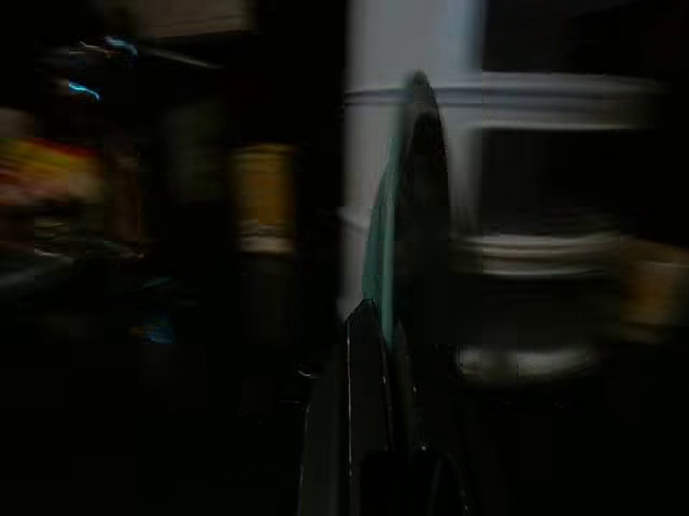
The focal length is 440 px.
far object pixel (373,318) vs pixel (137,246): pixel (137,246)
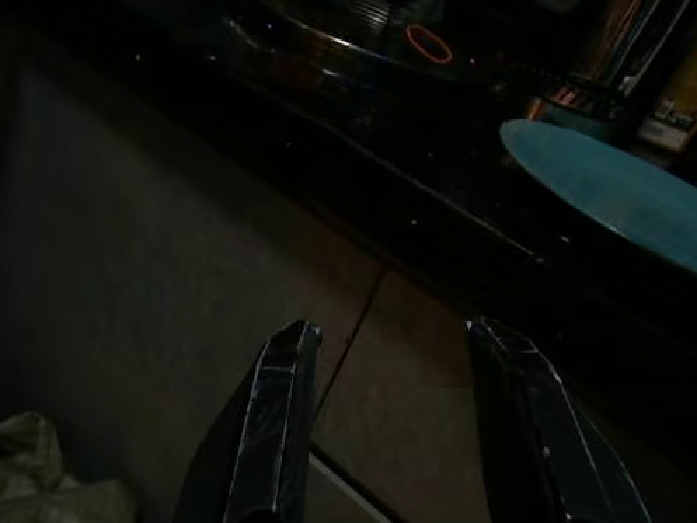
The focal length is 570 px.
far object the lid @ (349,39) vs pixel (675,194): the lid @ (349,39)
